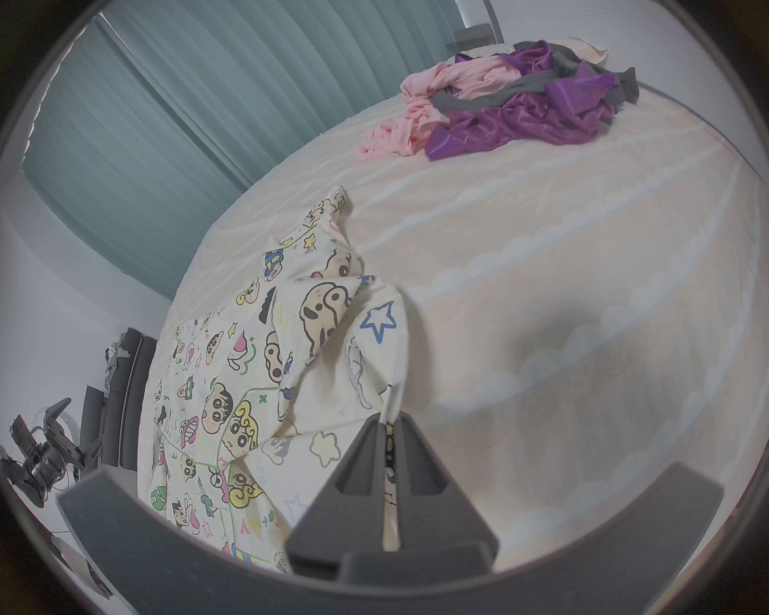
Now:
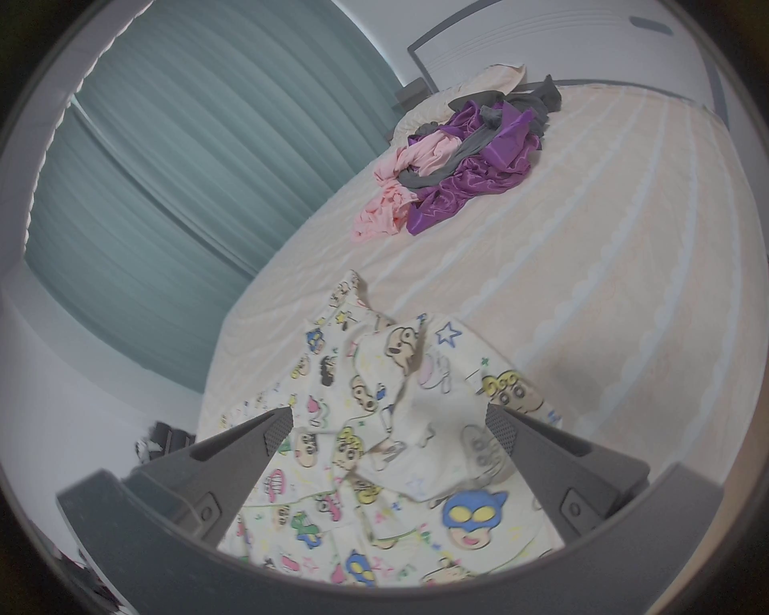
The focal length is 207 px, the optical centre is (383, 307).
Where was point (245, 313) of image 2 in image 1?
[226, 225]
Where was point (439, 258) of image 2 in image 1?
[457, 191]
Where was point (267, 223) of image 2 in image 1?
[274, 134]
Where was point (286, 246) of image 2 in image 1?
[288, 159]
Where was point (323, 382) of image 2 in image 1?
[261, 318]
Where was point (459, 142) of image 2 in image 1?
[518, 76]
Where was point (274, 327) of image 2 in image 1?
[244, 242]
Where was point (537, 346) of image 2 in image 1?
[568, 359]
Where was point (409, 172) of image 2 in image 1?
[446, 93]
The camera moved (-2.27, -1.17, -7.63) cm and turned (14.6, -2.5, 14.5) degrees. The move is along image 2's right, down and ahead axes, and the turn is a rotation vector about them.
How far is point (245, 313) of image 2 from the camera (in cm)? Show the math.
Match in image 1: (226, 225)
Lens distortion: too large to triangulate
Depth by eye ~ 80.3 cm
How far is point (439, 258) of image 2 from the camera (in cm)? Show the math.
Match in image 1: (457, 191)
Lens distortion: too large to triangulate
Depth by eye ~ 28.0 cm
